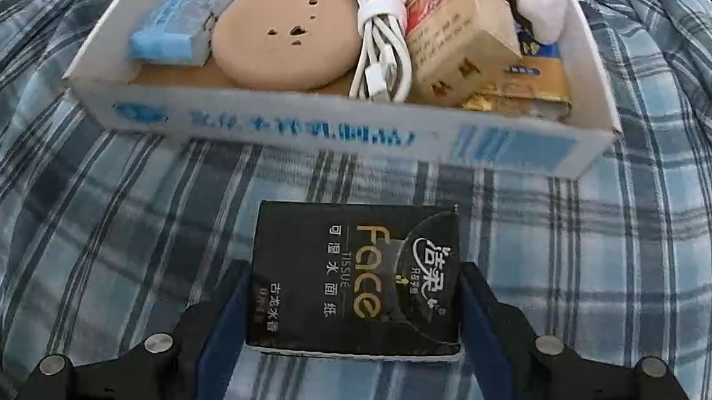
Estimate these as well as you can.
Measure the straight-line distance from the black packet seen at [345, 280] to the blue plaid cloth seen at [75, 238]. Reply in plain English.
Straight-line distance, the black packet seen at [345, 280] to the blue plaid cloth seen at [75, 238]: 13.5 centimetres.

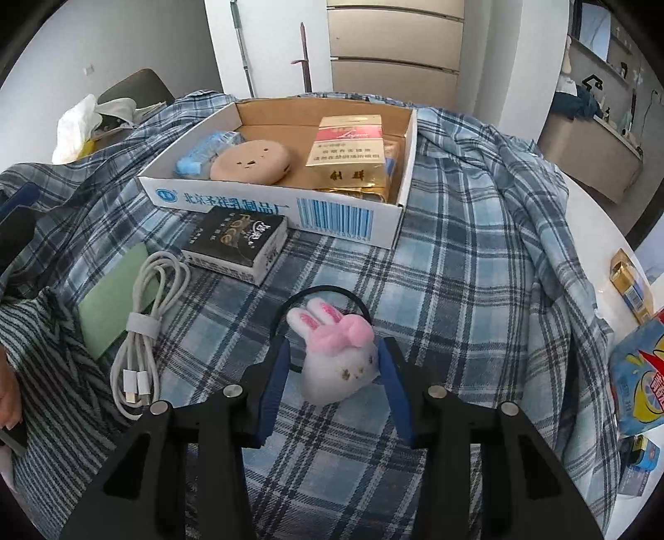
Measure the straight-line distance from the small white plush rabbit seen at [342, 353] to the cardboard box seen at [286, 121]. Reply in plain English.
Straight-line distance, the small white plush rabbit seen at [342, 353] to the cardboard box seen at [286, 121]: 29.8 centimetres.

